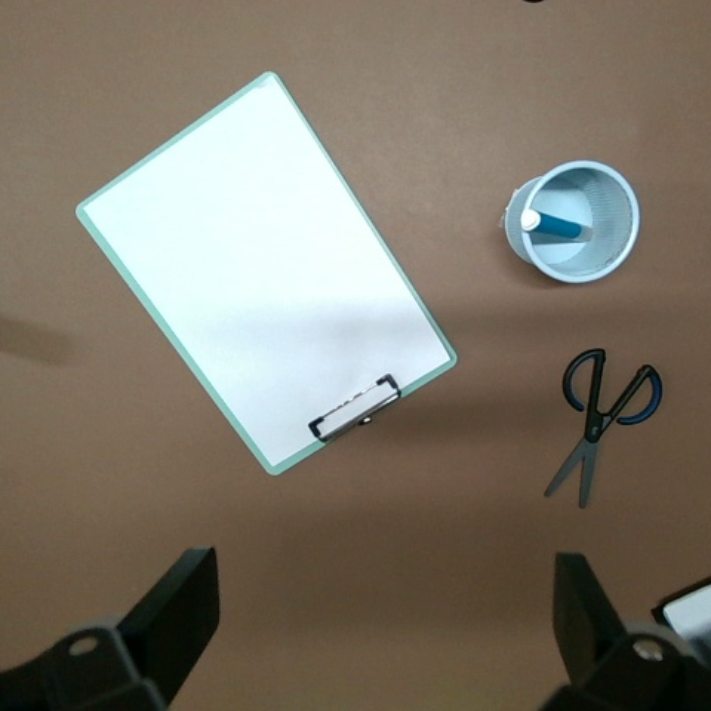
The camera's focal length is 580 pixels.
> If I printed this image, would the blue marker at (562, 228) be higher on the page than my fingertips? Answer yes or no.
yes
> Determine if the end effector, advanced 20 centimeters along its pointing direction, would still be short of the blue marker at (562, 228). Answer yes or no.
yes
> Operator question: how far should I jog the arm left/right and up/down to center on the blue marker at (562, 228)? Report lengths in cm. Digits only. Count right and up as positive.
[12.1, 12.8]
